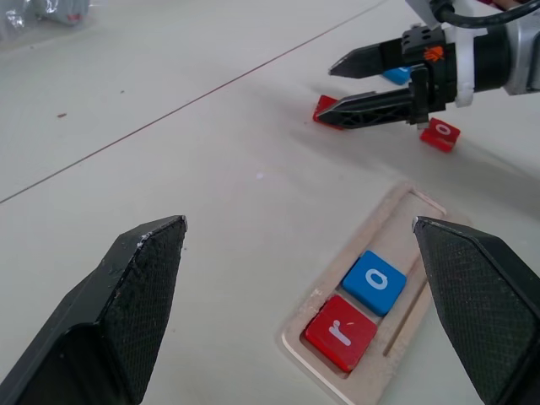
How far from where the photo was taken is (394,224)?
0.789ft

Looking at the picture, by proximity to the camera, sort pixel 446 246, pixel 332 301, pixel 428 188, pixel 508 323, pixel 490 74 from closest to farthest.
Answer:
pixel 508 323 < pixel 446 246 < pixel 332 301 < pixel 490 74 < pixel 428 188

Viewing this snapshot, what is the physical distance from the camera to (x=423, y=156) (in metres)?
0.296

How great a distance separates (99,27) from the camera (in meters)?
0.325

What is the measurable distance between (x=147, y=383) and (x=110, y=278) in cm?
2.8

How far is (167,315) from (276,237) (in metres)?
0.140

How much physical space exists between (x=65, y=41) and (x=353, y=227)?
30.6 centimetres

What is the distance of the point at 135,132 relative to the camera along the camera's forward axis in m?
0.250

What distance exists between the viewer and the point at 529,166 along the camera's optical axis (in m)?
0.311

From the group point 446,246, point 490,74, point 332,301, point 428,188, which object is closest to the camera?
point 446,246

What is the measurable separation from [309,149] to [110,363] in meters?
0.239

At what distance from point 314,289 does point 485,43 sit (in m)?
0.203

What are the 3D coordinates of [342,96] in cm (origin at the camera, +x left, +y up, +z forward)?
(-7.1, 10.4, 32.1)

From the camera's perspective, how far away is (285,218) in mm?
234

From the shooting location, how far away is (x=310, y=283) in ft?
0.677

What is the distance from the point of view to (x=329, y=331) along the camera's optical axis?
180 mm

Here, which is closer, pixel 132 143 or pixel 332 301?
pixel 332 301

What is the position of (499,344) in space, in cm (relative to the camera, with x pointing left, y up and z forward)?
(-4.5, -2.8, 6.5)

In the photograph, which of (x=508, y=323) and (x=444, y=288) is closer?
(x=508, y=323)

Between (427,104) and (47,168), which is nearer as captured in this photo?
(47,168)

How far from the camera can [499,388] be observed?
0.212ft

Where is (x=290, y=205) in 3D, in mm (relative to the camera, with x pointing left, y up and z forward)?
(-15, -1, 242)

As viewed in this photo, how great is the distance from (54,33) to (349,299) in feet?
1.146
